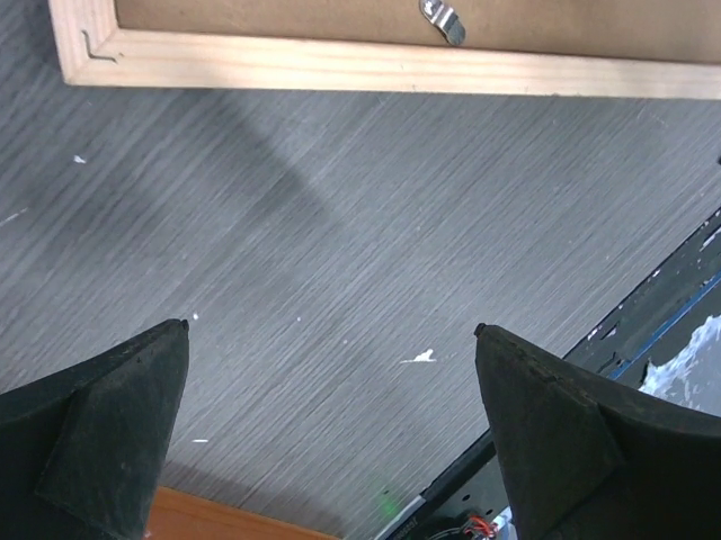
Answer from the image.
the spot at (596,180) z distance from camera = 26.1 centimetres.
farther one between the spot at (332,439) and the spot at (234,186) = The spot at (332,439).
3D distance between the spot at (446,104) and the spot at (596,180) = 11.0 centimetres.
the spot at (630,348) camera distance = 35.6 centimetres.
range the spot at (630,348) to the spot at (147,37) = 36.0 centimetres.
depth at the spot at (147,37) = 12.7 centimetres.
the spot at (321,367) depth value = 23.7 centimetres.
